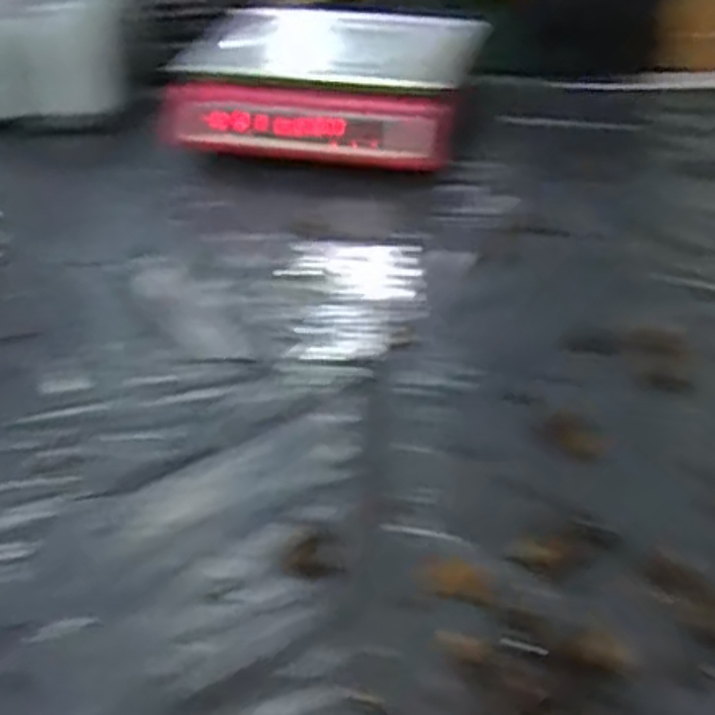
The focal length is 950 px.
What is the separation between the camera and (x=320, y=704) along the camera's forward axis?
540 mm

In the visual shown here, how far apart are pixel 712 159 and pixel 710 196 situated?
0.286 feet

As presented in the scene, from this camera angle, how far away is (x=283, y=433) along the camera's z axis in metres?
0.72

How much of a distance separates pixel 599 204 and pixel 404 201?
203 millimetres

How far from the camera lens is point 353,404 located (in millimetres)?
741

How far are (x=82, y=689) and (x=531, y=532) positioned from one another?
294 mm

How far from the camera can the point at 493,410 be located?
0.73m

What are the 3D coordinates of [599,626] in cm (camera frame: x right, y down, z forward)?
(14.4, 16.0, 57.4)

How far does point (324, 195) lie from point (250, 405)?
350 millimetres

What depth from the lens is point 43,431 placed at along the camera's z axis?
720 millimetres

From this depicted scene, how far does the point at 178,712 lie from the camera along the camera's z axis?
0.53 meters

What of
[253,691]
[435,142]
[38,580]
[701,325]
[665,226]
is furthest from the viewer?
[435,142]

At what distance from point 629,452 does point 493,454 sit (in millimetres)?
97

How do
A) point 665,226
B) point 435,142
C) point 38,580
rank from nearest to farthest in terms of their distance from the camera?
point 38,580 < point 665,226 < point 435,142

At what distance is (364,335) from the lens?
815mm

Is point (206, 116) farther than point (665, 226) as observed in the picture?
Yes

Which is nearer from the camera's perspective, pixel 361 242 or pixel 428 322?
pixel 428 322

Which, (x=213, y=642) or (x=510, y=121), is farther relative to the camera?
(x=510, y=121)

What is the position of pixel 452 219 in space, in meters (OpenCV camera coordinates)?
(0.097, -0.141, 0.964)

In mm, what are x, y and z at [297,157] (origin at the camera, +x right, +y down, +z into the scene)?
(-66, -221, 1038)

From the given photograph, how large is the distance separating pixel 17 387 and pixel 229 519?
235mm

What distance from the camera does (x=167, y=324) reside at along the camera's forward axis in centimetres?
83.0

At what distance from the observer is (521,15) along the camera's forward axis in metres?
1.32
